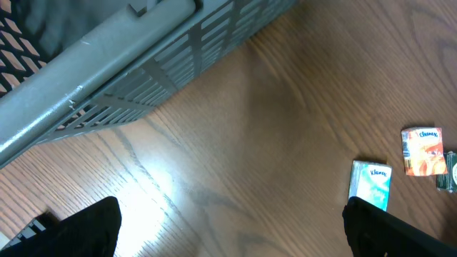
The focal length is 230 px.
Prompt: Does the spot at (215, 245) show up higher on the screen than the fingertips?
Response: no

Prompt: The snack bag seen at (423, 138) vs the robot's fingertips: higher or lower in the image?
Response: higher

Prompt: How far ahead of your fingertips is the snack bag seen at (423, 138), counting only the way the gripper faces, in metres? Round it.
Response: 0.24 metres

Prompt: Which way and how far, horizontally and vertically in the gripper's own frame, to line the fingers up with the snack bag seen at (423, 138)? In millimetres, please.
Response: right by 298 millimetres / down by 97 millimetres

